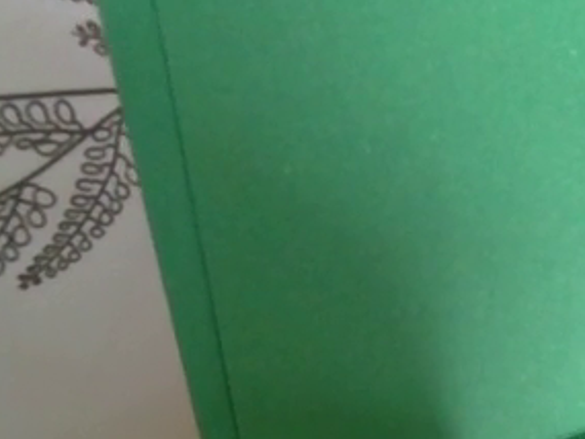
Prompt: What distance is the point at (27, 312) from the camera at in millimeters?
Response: Approximately 70mm

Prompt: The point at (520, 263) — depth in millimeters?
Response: Approximately 85mm

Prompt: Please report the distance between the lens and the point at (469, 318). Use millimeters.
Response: Approximately 84mm

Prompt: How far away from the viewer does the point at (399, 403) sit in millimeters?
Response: Approximately 83mm

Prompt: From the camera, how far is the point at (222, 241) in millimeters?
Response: Approximately 75mm

